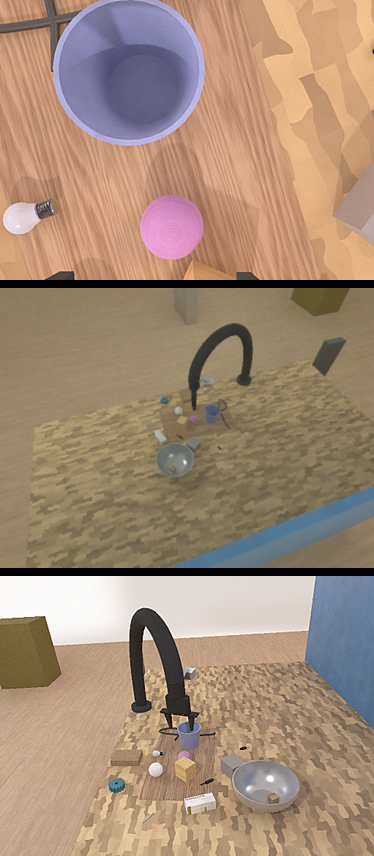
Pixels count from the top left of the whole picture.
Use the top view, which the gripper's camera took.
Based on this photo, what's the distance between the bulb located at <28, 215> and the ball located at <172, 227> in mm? 102 millimetres
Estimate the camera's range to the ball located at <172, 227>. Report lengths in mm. 228 millimetres
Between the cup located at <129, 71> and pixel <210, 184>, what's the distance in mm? 102 millimetres
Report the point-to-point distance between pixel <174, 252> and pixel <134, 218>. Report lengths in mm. 51 millimetres
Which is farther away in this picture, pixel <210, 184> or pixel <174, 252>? pixel <210, 184>
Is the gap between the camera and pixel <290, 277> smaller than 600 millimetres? yes
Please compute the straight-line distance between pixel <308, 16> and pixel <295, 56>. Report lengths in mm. 32 millimetres
